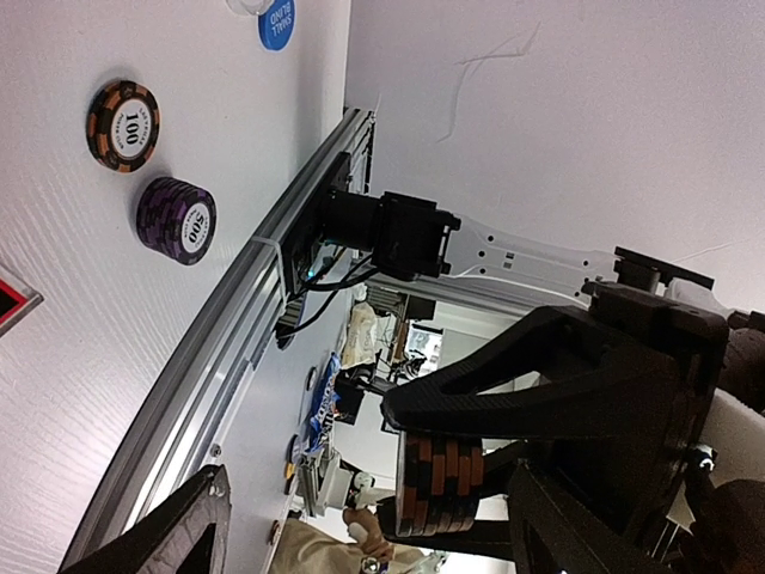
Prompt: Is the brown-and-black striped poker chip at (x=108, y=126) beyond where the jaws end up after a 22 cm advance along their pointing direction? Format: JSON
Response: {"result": false}

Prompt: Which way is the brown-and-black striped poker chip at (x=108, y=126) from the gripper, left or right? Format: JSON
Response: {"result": "left"}

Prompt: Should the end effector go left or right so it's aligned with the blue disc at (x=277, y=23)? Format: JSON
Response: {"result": "left"}

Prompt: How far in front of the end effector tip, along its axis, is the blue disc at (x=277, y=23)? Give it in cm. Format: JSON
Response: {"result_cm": 24.2}

